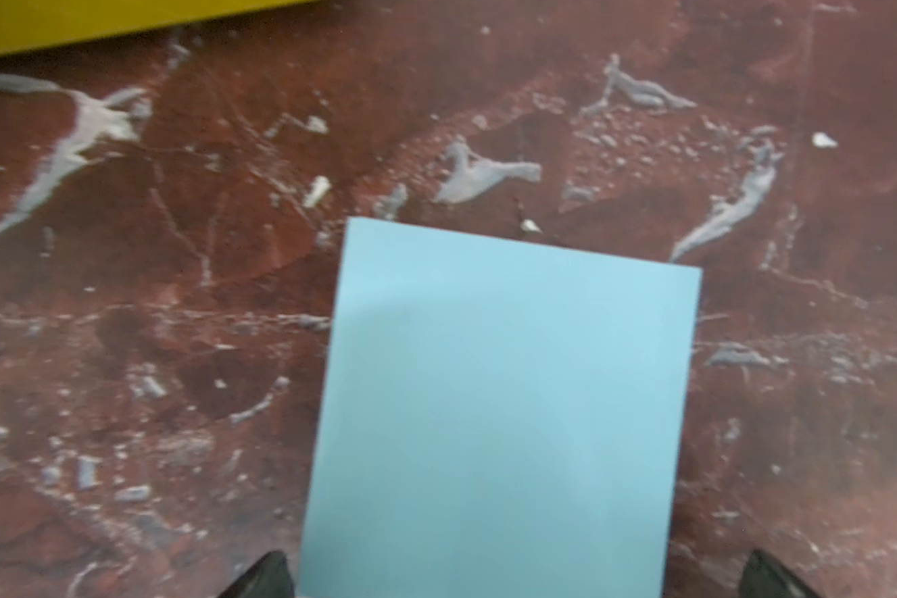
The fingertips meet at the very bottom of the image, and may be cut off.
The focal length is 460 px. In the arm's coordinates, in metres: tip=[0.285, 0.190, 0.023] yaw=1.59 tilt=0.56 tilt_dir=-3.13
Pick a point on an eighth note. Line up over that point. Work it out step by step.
Eighth note: at (502, 435)
Going straight down, the gripper lands at: (516, 568)
Error right in the image ≈ -0.003 m
Error up in the image ≈ 0.026 m
Image right, in the arm's axes = (cos(yaw), sin(yaw)) = (cos(1.59), sin(1.59)) = (-0.019, 1.000)
Image up, in the arm's axes = (-sin(yaw), cos(yaw)) = (-1.000, -0.019)
Move = error right × image right + error up × image up = -0.003 × (-0.019, 1.000) + 0.026 × (-1.000, -0.019) = (-0.026, -0.003) m
Goal = tip + move = (0.285, 0.190) + (-0.026, -0.003) = (0.259, 0.187) m
Distance to move = √((-0.026)² + (-0.003)²) = 0.026 m
Lined up already (within 0.02 m)? 0.026 ≥ 0.02, so no
